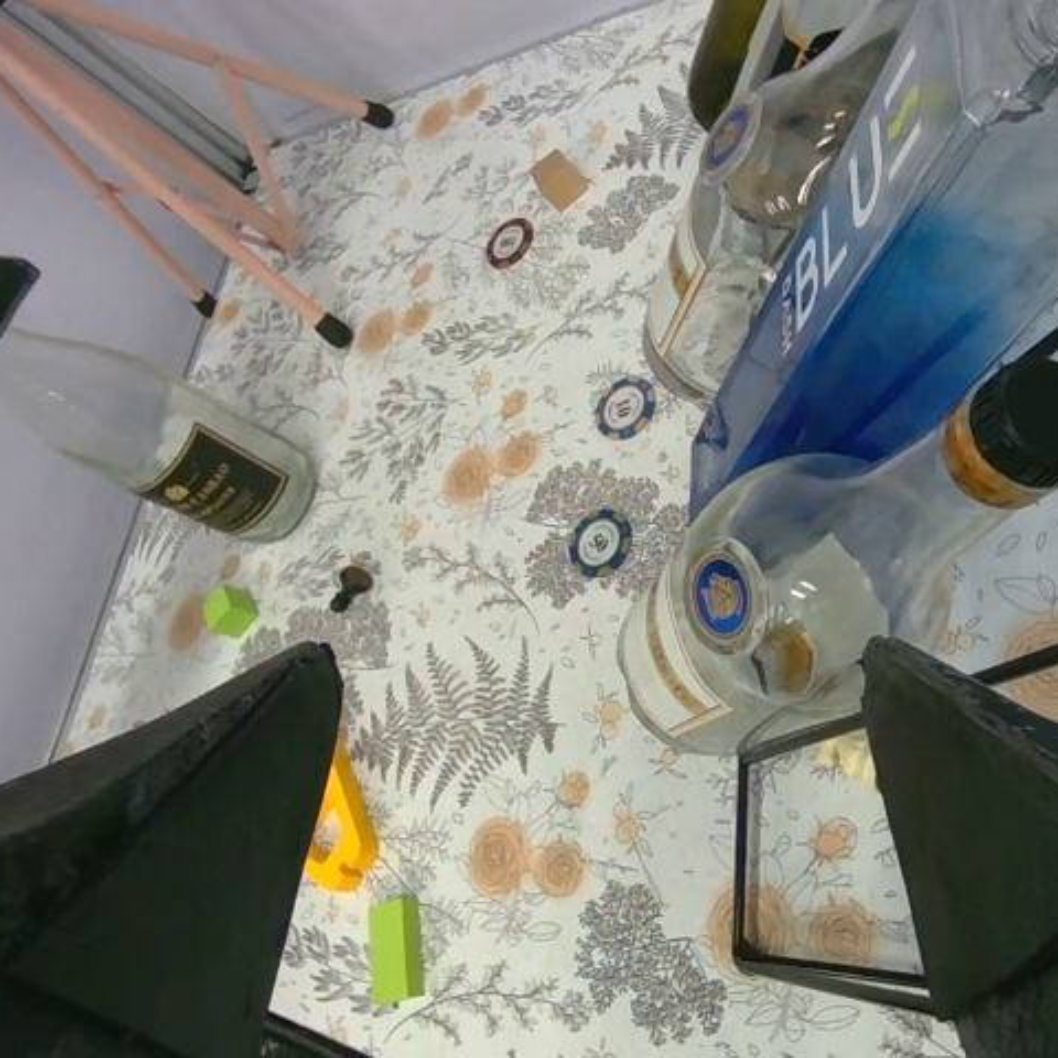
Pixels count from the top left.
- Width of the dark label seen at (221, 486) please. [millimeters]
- around 71 millimeters
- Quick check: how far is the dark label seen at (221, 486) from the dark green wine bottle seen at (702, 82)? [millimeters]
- around 387 millimeters
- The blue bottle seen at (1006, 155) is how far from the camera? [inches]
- around 9 inches
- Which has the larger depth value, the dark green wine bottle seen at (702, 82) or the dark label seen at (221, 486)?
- the dark label
